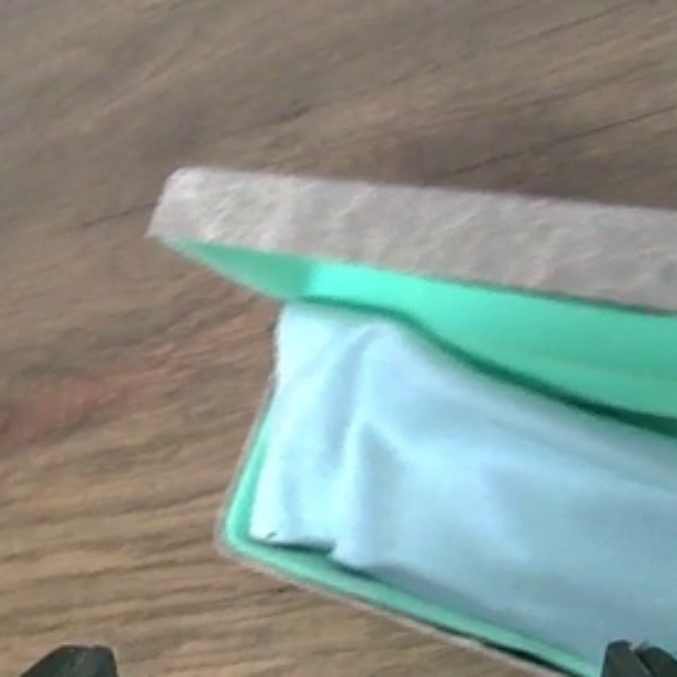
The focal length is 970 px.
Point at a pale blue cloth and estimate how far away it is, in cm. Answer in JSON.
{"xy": [564, 526], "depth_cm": 21.9}
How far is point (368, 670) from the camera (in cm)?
23.5
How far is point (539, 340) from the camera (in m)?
0.211
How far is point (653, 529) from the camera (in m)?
0.210
